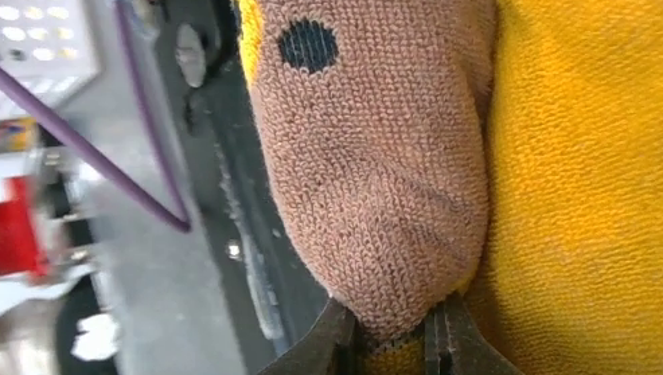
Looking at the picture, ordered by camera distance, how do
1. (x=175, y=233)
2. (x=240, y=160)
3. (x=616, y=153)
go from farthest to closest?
(x=175, y=233)
(x=240, y=160)
(x=616, y=153)

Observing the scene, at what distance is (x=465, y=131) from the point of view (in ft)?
0.395

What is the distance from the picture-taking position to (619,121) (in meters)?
0.104

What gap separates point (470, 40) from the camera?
121 mm

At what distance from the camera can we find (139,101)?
1.353 ft

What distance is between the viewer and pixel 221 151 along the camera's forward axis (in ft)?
1.033

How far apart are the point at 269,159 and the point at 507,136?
51mm

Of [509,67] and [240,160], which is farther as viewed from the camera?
[240,160]

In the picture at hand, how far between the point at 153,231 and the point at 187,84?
6.65 inches

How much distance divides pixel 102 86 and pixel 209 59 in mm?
253

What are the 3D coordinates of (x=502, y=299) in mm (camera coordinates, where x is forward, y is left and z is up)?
(128, -39, -26)

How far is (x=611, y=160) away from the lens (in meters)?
0.106

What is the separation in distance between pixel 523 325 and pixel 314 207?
54 millimetres

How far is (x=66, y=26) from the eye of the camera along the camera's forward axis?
492 millimetres

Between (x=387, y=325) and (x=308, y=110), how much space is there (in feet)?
0.149

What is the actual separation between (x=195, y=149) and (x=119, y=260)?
0.310 m

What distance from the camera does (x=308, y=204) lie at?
0.395 feet

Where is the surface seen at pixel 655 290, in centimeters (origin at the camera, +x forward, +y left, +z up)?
(10.1, -6.1, -2.0)

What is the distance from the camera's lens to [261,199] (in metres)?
0.287

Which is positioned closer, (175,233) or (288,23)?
(288,23)

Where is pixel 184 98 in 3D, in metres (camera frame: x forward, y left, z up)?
(0.342, 0.079, 0.048)

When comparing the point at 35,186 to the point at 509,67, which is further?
the point at 35,186

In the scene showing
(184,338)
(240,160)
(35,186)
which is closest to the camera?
(240,160)
